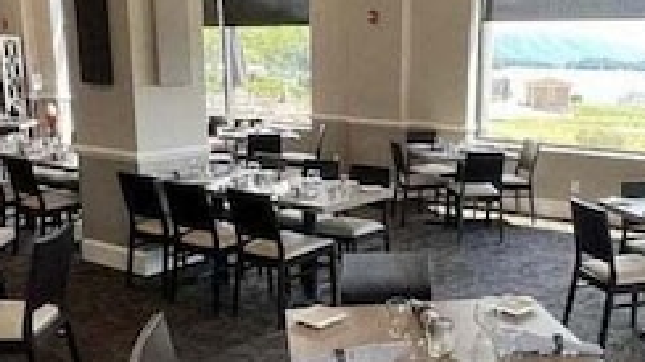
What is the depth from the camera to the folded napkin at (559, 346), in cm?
232.6
